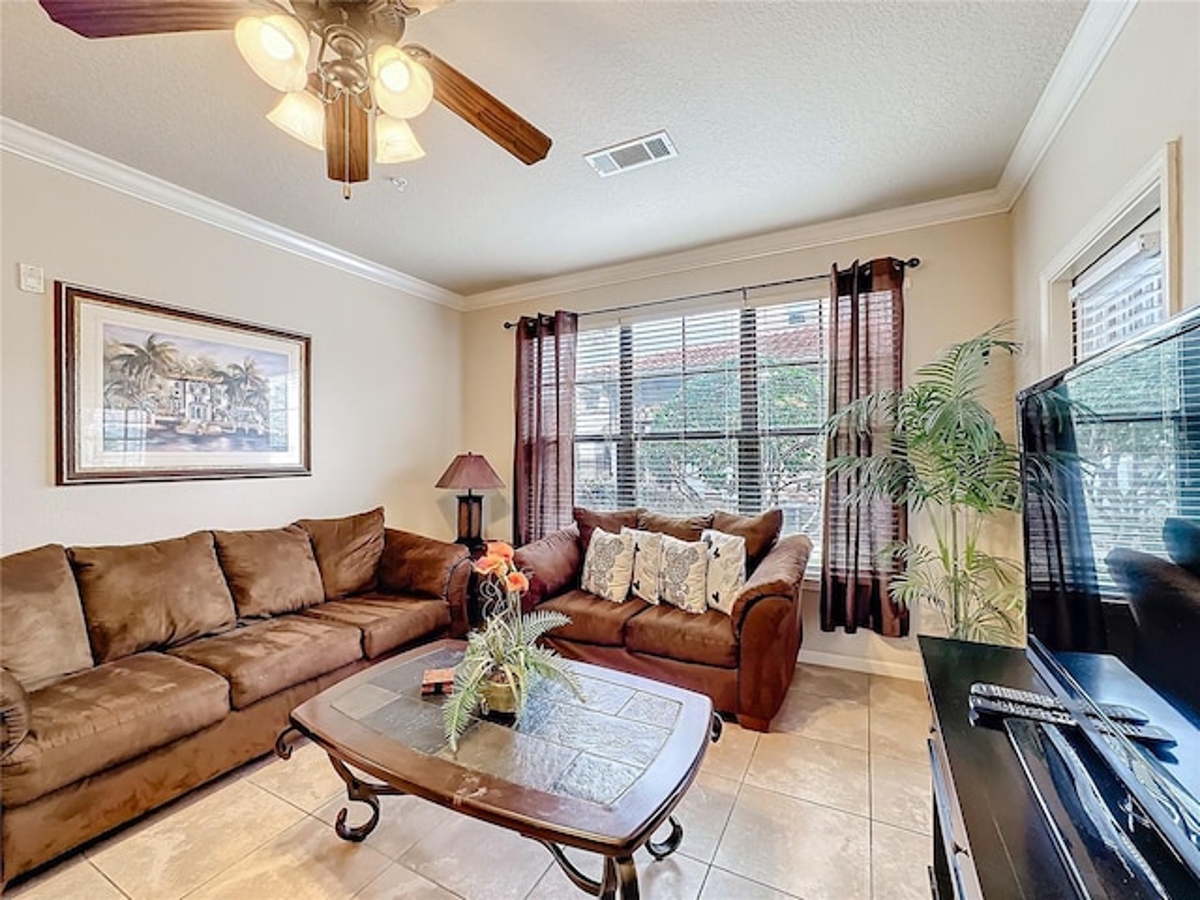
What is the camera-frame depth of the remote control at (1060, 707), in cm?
116.6
